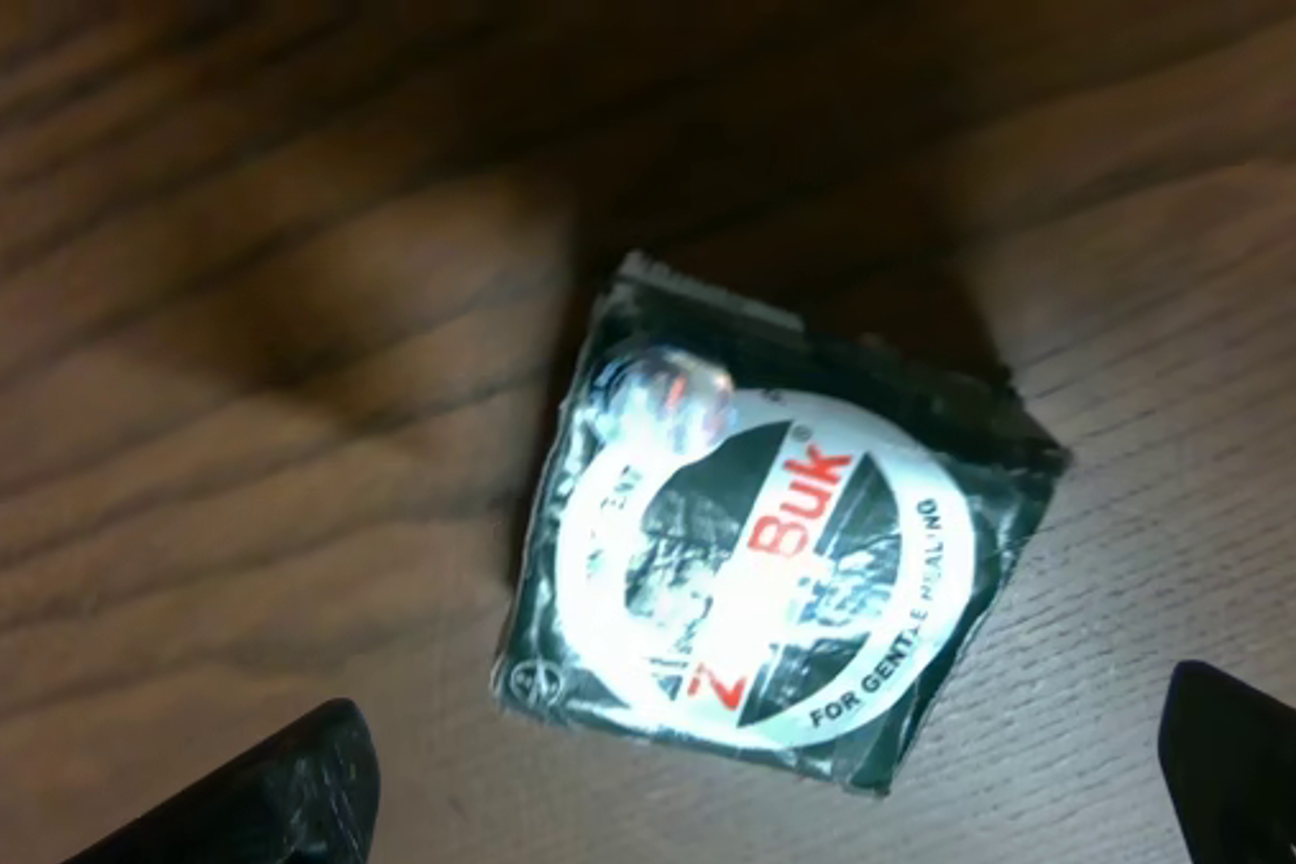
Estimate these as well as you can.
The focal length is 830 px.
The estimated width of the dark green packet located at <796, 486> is 6 cm.
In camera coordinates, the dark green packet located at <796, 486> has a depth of 10 cm.
